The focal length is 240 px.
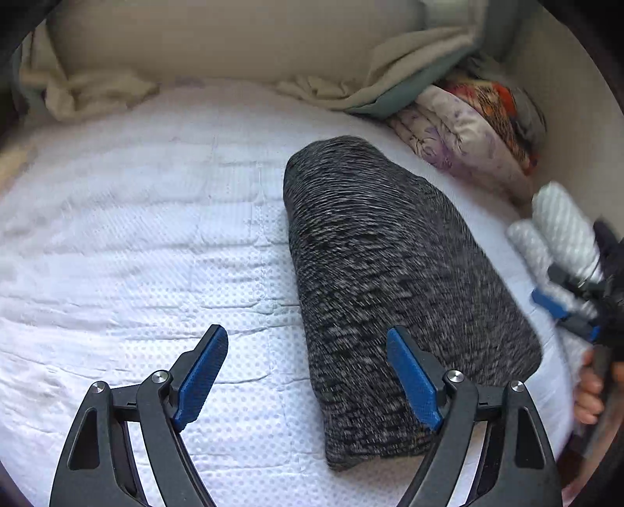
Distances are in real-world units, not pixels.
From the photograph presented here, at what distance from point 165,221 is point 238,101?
0.408 metres

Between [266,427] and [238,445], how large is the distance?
0.085 feet

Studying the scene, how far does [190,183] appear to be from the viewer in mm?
257

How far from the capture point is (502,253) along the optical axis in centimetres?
33.8

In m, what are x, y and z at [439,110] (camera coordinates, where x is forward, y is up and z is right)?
(0.411, 0.365, 0.318)

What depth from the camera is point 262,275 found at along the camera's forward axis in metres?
0.224

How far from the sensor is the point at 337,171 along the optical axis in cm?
21.7

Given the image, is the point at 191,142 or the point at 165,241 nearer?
the point at 165,241

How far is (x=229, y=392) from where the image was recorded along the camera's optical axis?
15.4cm

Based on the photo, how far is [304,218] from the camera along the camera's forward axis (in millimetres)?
198

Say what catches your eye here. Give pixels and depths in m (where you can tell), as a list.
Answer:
- bed (137, 250): 0.195 m
- beige cloth (90, 94)
- folded sweater (389, 273)

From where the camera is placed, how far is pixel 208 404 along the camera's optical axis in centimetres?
14.4

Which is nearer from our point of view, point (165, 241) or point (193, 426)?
point (193, 426)

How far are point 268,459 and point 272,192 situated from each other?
278mm

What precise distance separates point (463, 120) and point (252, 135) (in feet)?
1.472

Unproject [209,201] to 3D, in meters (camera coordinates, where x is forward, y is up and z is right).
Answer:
(0.252, 0.073, -0.109)

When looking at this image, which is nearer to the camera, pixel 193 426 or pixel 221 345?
pixel 221 345

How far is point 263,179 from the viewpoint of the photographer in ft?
0.963
